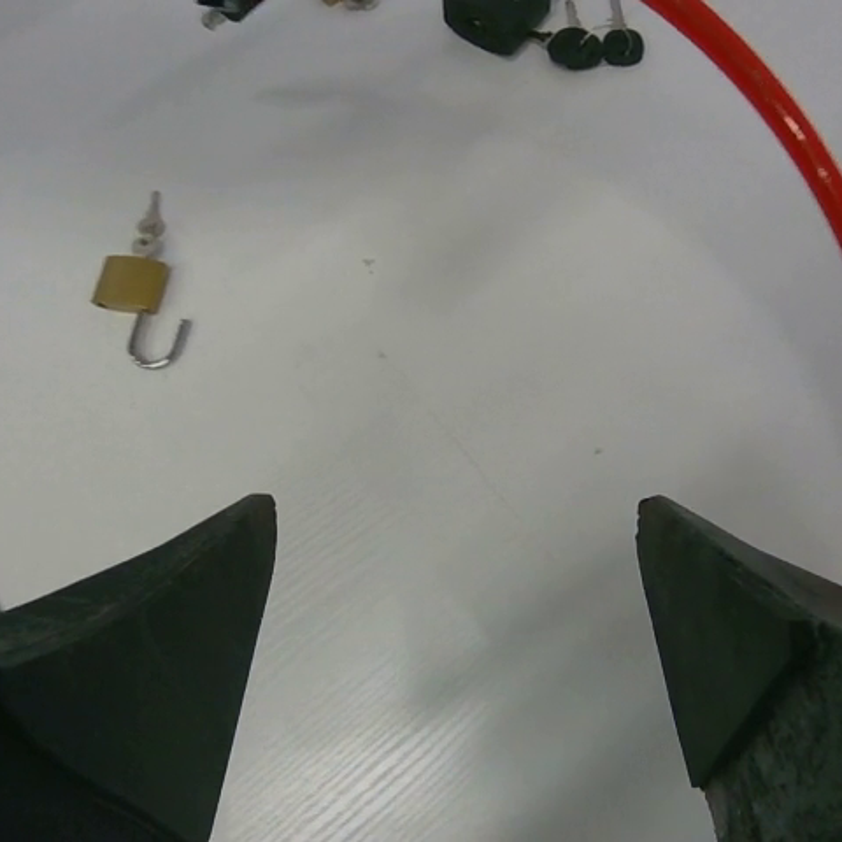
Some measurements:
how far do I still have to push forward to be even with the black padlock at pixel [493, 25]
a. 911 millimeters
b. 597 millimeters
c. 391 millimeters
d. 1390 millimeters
c
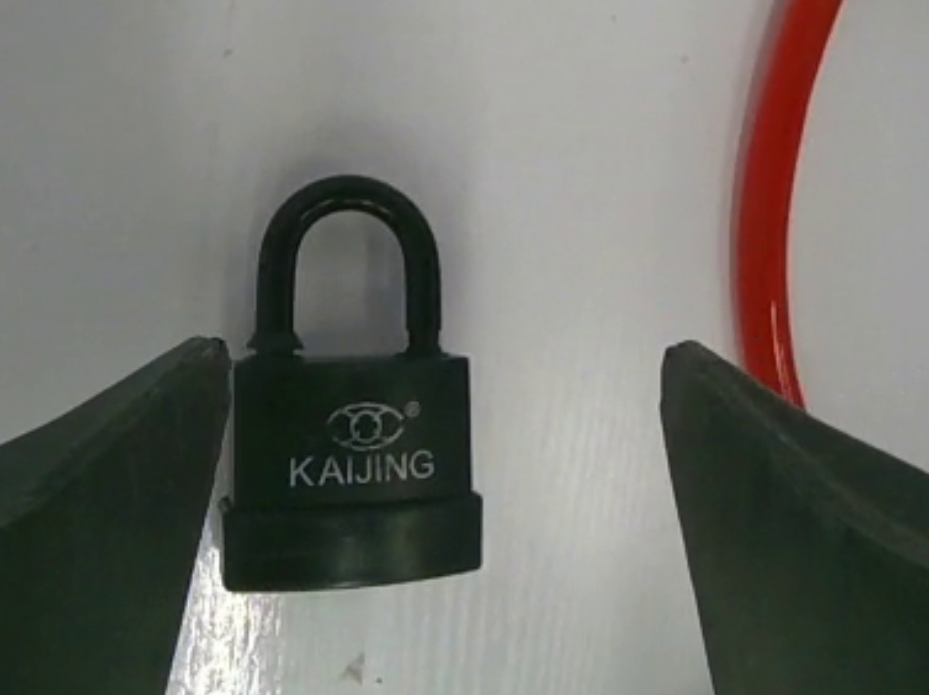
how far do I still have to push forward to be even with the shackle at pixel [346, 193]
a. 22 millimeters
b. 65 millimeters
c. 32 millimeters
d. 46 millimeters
b
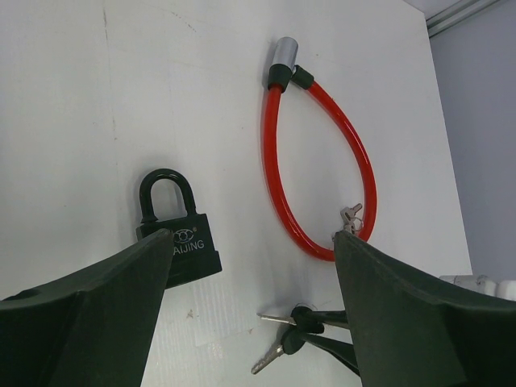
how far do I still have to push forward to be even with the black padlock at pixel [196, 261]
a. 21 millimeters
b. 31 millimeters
b
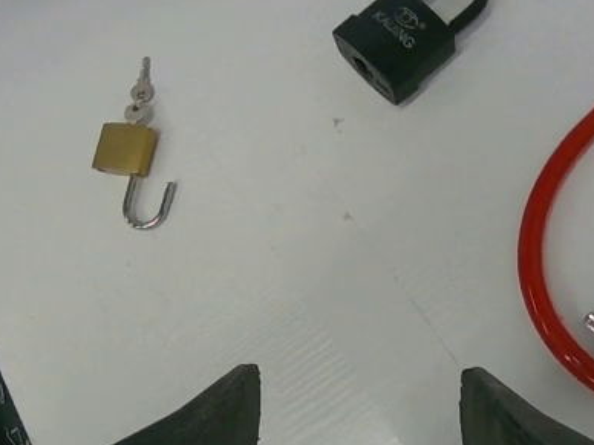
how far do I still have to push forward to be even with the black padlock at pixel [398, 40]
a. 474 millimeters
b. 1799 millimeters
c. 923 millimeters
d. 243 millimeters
d
